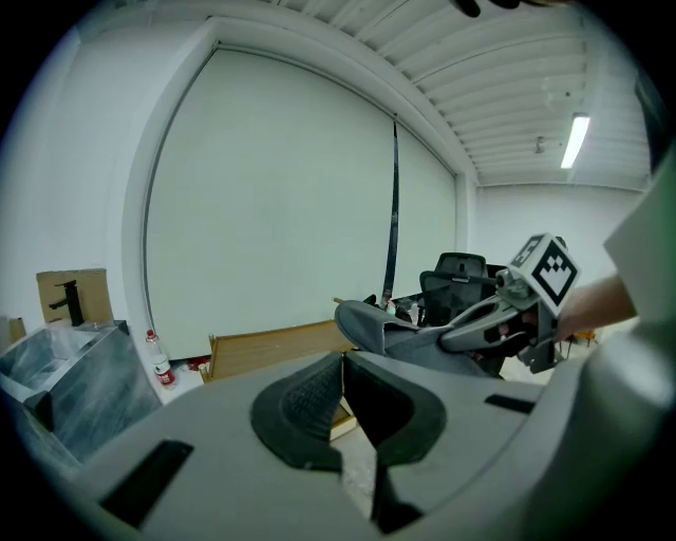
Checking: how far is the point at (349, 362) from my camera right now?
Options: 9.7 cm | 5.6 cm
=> 9.7 cm
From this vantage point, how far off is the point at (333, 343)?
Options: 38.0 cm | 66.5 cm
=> 66.5 cm
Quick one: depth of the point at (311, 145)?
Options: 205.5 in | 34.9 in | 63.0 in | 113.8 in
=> 34.9 in
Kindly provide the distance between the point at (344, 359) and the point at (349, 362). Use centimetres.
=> 0.4 cm
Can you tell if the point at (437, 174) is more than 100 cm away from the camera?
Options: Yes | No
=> Yes
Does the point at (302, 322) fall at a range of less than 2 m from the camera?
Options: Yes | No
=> Yes
